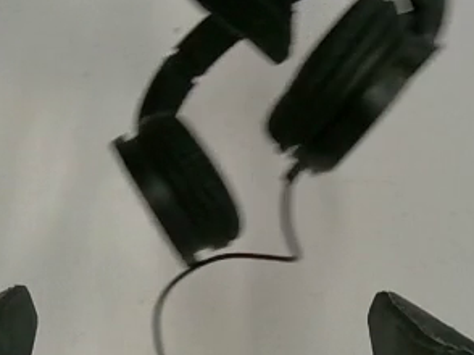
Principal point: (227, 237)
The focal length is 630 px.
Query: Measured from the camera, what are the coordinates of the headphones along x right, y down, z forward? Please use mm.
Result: (53, -69, 226)
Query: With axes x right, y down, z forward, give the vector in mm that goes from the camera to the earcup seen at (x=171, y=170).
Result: (-24, -29, 270)
